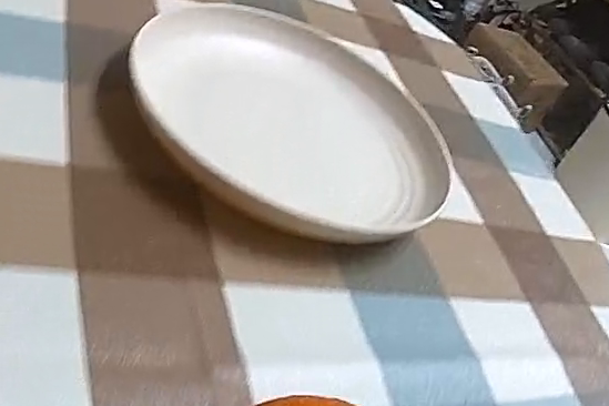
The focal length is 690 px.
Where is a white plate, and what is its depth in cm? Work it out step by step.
Pixel: (280, 121)
Opposite edges: (134, 41), (439, 207)
Size in pixels = √((439 − 134)² + (207 − 41)²) = 347 px
Physical size ≈ 19.6 cm
Distance from the camera = focal length × physical size / size in pixels = 690 × 19.6 / 347 = 39.0 cm
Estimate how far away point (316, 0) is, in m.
0.557
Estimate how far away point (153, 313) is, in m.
0.272
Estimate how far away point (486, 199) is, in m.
0.460
